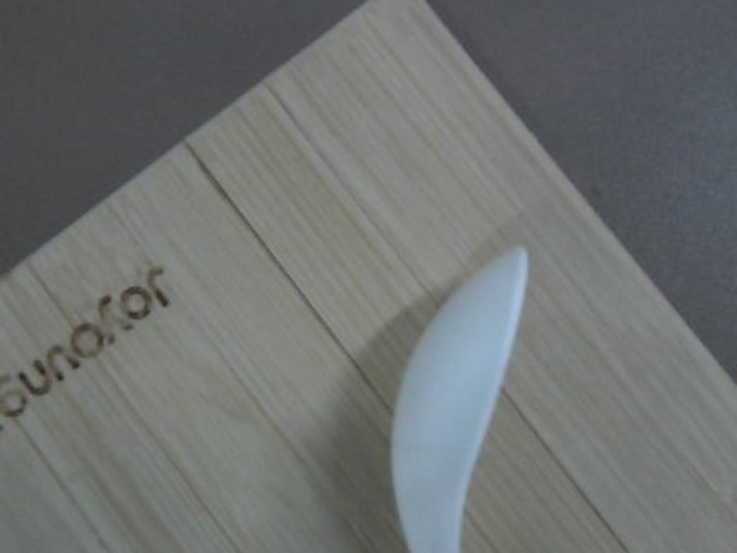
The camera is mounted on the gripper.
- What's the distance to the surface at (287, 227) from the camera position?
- 17.3cm
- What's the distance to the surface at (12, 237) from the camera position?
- 18.9cm
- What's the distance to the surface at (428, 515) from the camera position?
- 14.8cm
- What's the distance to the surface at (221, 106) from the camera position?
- 19.0cm
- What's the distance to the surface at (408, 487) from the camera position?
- 15.1cm
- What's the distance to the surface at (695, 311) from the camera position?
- 18.1cm
